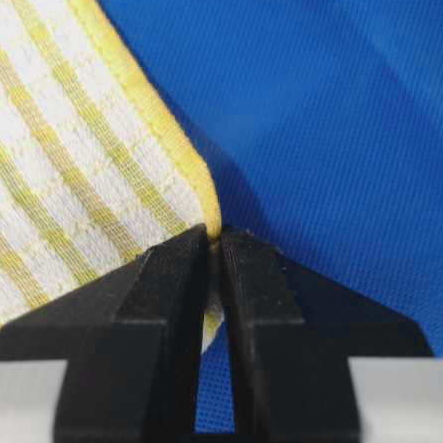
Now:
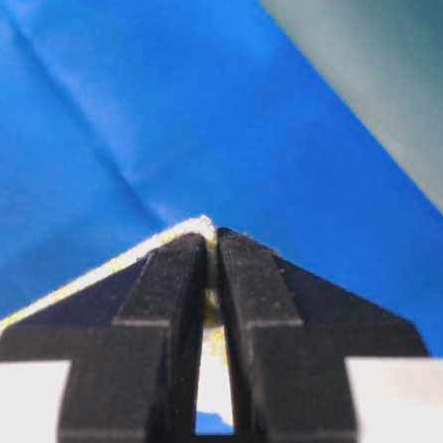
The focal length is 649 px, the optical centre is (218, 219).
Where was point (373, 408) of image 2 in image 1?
on the gripper
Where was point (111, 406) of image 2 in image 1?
on the gripper
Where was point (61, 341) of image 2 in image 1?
on the gripper
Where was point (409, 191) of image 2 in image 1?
out of view
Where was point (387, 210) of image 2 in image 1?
out of view
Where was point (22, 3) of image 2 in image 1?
out of view
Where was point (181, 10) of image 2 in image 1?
out of view
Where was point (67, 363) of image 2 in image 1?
on the gripper
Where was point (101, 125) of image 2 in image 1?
out of view
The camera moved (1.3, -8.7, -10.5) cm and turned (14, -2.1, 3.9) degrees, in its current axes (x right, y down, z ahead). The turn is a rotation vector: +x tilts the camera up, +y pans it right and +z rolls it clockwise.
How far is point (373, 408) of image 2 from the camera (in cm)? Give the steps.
In image 1: it moves with the camera, so can't triangulate
Depth ≈ 7.2 cm
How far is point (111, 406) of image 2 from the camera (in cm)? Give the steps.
In image 1: it moves with the camera, so can't triangulate
Depth ≈ 7.0 cm
